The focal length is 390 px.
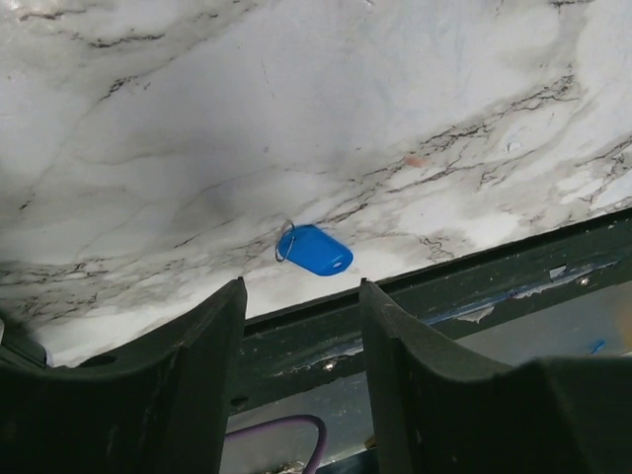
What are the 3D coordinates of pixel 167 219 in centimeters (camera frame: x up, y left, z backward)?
(0.8, 5.7, -14.6)

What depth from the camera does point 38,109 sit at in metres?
0.102

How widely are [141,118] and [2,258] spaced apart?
0.077 metres

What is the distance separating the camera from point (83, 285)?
0.520 ft

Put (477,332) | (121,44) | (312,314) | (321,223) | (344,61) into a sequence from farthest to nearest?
(477,332)
(312,314)
(321,223)
(344,61)
(121,44)

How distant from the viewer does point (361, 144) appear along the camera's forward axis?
5.81 inches

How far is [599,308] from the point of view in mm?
449

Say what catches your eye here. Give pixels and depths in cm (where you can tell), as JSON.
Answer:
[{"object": "keyring", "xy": [284, 242]}, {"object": "keys", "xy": [316, 250], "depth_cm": 18.8}, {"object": "dark metal rail", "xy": [513, 267], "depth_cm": 28.6}]

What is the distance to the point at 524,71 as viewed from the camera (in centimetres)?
14.5

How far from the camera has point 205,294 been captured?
0.190m

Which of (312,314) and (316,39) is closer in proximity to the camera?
(316,39)

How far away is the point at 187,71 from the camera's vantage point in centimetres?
10.7

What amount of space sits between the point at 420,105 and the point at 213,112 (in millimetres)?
74

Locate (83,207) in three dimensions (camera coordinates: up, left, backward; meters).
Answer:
(0.011, 0.080, -0.130)

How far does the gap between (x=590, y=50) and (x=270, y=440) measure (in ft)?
1.475

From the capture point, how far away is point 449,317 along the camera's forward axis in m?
0.315

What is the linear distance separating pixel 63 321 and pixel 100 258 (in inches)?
1.85

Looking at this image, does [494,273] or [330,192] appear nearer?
[330,192]
